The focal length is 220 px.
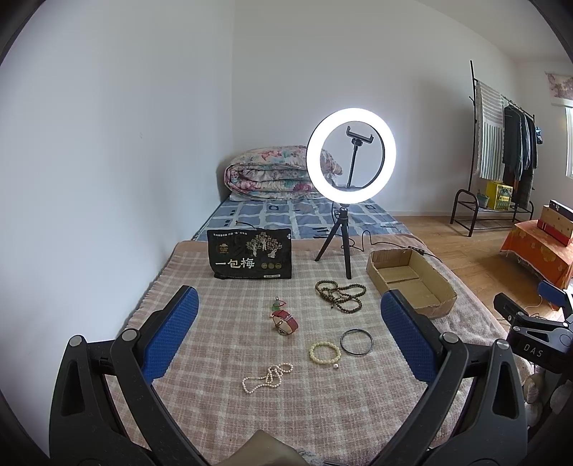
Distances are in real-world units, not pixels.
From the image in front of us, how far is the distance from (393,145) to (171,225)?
777 millimetres

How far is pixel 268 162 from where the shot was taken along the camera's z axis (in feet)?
4.29

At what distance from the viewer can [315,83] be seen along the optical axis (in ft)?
5.05

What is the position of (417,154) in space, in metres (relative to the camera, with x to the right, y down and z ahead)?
(1.246, -0.680, 1.772)

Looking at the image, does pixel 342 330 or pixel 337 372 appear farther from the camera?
pixel 342 330

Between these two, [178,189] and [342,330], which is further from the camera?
[178,189]

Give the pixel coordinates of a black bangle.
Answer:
(357, 341)

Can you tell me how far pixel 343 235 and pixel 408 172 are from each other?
1664mm

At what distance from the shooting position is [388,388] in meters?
0.29

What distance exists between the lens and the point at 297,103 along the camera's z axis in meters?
1.61

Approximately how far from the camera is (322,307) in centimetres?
51.2

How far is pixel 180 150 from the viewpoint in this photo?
2.553 ft

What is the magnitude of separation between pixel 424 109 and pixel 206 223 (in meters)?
2.09

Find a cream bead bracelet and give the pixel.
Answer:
(324, 352)

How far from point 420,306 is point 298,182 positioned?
3.579 feet

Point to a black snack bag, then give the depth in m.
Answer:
[250,254], 0.610 m

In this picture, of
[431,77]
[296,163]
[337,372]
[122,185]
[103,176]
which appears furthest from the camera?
[431,77]

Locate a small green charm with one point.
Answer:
(277, 305)

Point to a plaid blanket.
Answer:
(221, 358)

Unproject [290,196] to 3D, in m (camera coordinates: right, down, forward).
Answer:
(0.025, -0.189, 1.423)

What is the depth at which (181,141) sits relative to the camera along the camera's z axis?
2.555 feet

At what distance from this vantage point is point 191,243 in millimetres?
796

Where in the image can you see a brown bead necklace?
(340, 294)
